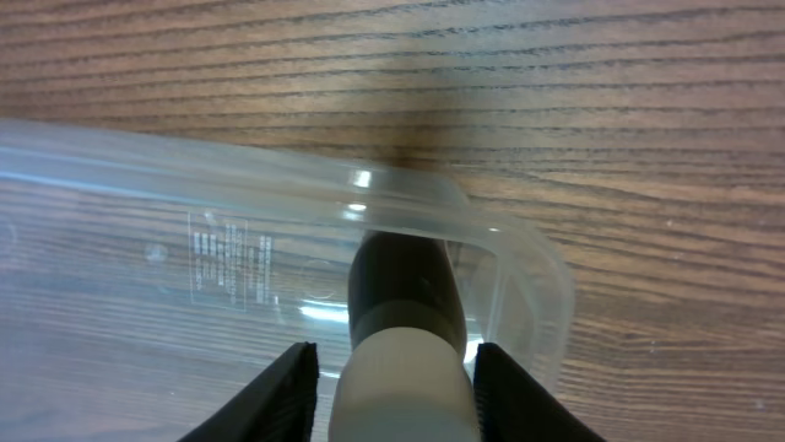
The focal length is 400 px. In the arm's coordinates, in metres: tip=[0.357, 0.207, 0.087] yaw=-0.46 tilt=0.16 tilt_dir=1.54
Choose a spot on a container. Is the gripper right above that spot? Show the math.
Container: at (180, 240)
Spot straight below the gripper: (403, 238)
Error right in the picture ≈ -0.110 m
Error up in the picture ≈ -0.005 m
Picture right, in the arm's axes = (cos(yaw), sin(yaw)) = (cos(-0.46), sin(-0.46)) = (0.896, -0.444)
Picture up, in the arm's axes = (-sin(yaw), cos(yaw)) = (0.444, 0.896)
Move = error right × picture right + error up × picture up = -0.110 × (0.896, -0.444) + (-0.005) × (0.444, 0.896) = (-0.101, 0.044) m
Target = tip + move = (0.357, 0.207) + (-0.101, 0.044) = (0.256, 0.251) m
Distance to move = √((-0.101)² + 0.044²) = 0.110 m
Lined up (within 0.02 m)? 0.110 ≥ 0.02, so no
